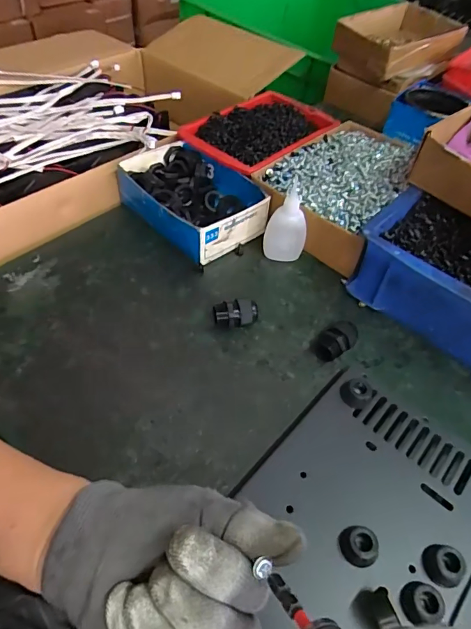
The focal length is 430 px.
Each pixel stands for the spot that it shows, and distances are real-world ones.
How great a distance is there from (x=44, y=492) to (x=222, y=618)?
123 millimetres

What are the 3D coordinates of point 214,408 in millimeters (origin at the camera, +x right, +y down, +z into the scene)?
(-18, 80, 368)

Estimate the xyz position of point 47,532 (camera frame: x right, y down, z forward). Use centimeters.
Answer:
(-10.1, 11.7, 23.1)

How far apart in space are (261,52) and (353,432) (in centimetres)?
62.5

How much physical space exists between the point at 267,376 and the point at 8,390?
0.733ft

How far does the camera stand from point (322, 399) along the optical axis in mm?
367

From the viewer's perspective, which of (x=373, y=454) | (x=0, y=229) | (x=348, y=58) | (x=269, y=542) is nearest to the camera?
(x=269, y=542)

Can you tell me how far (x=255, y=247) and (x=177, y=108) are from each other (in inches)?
16.58

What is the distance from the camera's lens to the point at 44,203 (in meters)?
0.483

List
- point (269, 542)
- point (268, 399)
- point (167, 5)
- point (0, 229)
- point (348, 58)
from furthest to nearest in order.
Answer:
1. point (167, 5)
2. point (348, 58)
3. point (0, 229)
4. point (268, 399)
5. point (269, 542)

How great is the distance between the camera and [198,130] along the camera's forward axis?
0.557 m

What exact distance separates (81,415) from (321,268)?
29.3 centimetres

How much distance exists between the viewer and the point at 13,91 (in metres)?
0.627

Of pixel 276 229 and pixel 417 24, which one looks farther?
pixel 417 24

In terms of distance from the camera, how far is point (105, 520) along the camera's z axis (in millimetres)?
216

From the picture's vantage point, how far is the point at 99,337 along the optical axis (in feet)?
1.328

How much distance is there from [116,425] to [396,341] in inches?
10.91

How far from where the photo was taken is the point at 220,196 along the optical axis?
52.9 centimetres

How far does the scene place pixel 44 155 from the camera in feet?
1.720

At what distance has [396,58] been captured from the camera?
2.132 feet

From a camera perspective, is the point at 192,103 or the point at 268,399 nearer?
the point at 268,399

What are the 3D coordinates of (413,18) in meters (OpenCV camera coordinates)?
(0.314, -0.521, 0.756)

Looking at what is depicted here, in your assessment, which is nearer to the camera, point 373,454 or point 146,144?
point 373,454
